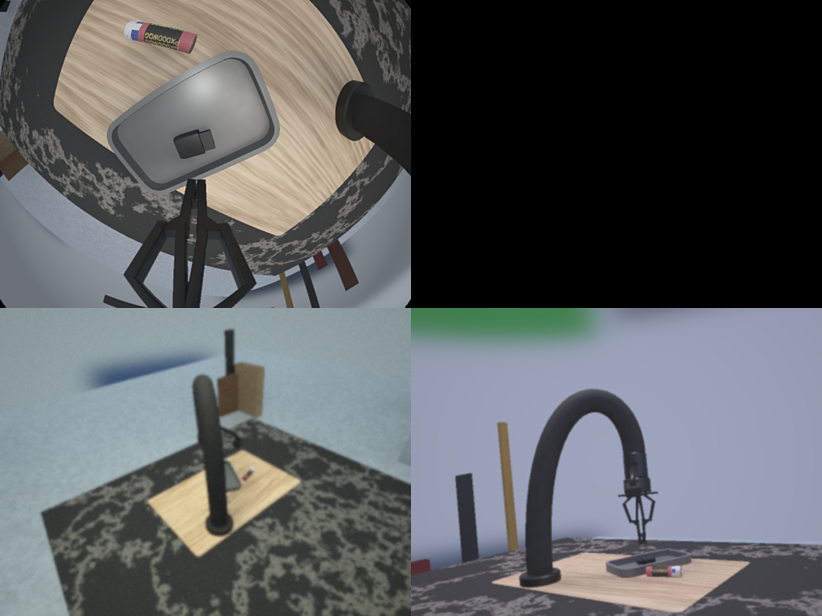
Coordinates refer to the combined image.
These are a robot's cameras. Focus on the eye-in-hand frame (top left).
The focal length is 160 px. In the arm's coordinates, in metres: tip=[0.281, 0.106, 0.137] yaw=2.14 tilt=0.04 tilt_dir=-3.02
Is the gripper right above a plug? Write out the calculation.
Plug: at (193, 143)
Where the gripper would land: (198, 163)
Gap right in the image ≈ -0.003 m
Gap up in the image ≈ 0.032 m
Image right, in the arm's axes = (cos(yaw), sin(yaw)) = (cos(2.14), sin(2.14)) = (-0.539, 0.842)
Image up, in the arm's axes = (-sin(yaw), cos(yaw)) = (-0.842, -0.539)
Move = gap right × image right + gap up × image up = -0.003 × (-0.539, 0.842) + 0.032 × (-0.842, -0.539) = (-0.025, -0.020) m
New position = tip + move = (0.281, 0.106) + (-0.025, -0.020) = (0.256, 0.086) m
Length of the move = √((-0.025)² + (-0.020)²) = 0.032 m
Lined up (within 0.02 m)? 0.032 ≥ 0.02, so no
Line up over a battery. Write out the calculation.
Battery: at (161, 35)
Where the gripper would land: (198, 163)
Gap right in the image ≈ -0.032 m
Gap up in the image ≈ 0.141 m
Image right, in the arm's axes = (cos(yaw), sin(yaw)) = (cos(2.14), sin(2.14)) = (-0.539, 0.842)
Image up, in the arm's axes = (-sin(yaw), cos(yaw)) = (-0.842, -0.539)
Move = gap right × image right + gap up × image up = -0.032 × (-0.539, 0.842) + 0.141 × (-0.842, -0.539) = (-0.101, -0.103) m
New position = tip + move = (0.281, 0.106) + (-0.101, -0.103) = (0.180, 0.003) m
Length of the move = √((-0.101)² + (-0.103)²) = 0.144 m
Lined up to begin with (within 0.02 m)? 0.144 ≥ 0.02, so no
